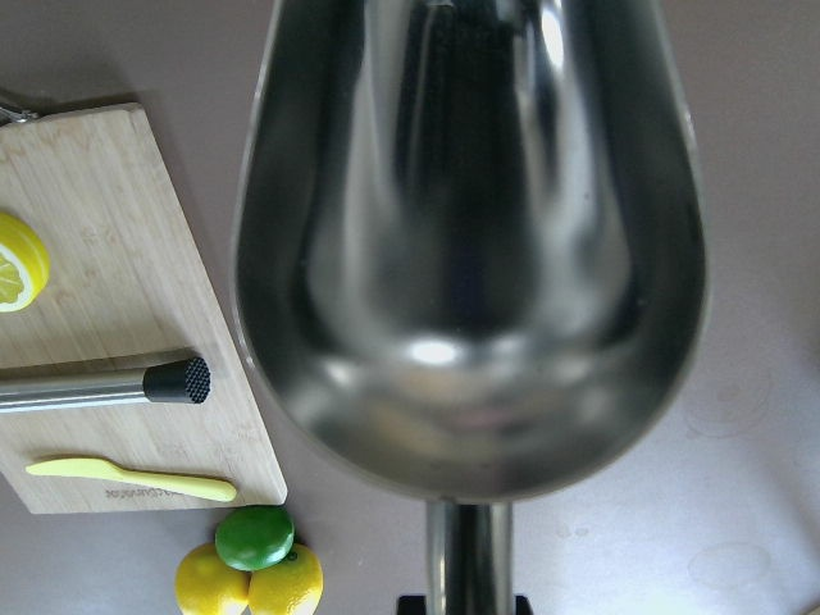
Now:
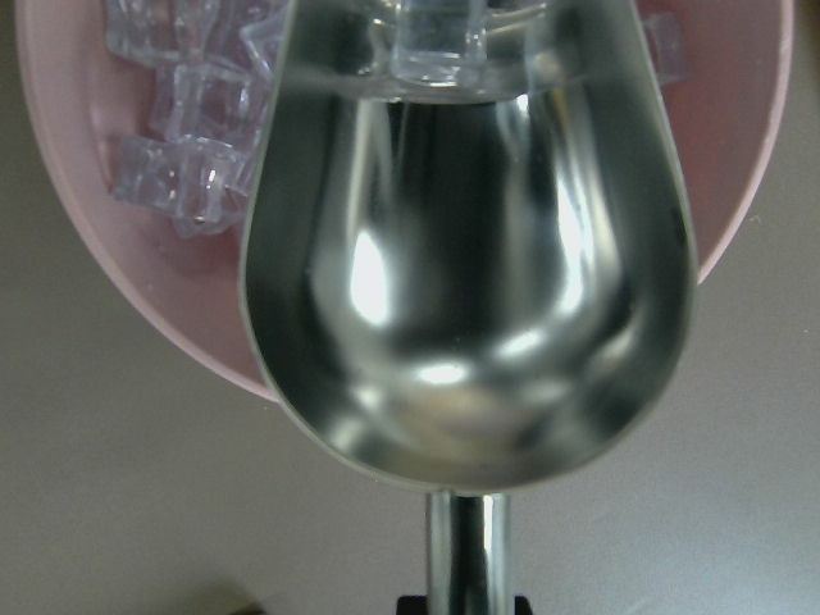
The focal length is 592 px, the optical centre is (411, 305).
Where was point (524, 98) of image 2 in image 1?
out of view
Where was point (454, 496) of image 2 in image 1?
moved
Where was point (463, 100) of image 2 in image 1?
out of view
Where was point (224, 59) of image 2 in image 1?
out of view
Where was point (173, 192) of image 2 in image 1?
out of view
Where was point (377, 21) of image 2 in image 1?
out of view
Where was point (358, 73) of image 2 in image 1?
out of view
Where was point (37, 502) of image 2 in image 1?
out of view
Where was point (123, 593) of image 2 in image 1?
[17, 43]
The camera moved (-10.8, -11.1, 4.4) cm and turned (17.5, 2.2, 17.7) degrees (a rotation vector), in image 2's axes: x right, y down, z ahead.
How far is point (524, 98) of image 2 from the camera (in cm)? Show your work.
Match in image 1: out of view, so can't triangulate
Depth by eye ≈ 15.0 cm
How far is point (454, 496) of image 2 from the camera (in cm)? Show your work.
Match in image 1: it moved, so can't triangulate
Depth by eye ≈ 11.4 cm
